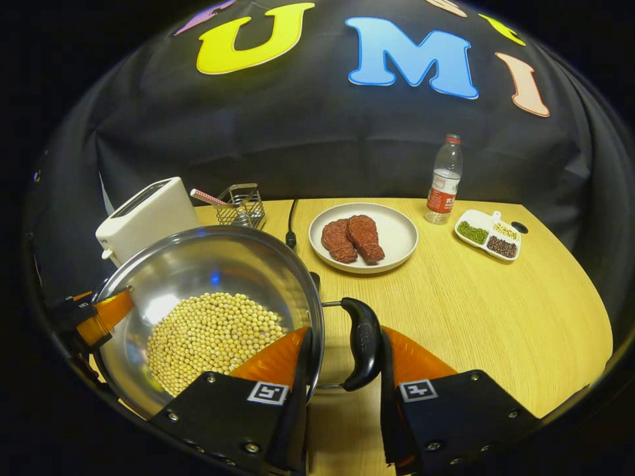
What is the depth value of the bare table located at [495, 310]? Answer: roughly 22.4 cm
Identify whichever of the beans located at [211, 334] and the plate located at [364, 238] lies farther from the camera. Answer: the plate
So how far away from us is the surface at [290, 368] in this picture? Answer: roughly 8.6 cm
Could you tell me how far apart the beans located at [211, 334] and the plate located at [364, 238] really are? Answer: roughly 29.1 cm
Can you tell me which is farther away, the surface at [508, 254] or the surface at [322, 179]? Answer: the surface at [322, 179]
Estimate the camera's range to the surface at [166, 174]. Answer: roughly 51.6 cm
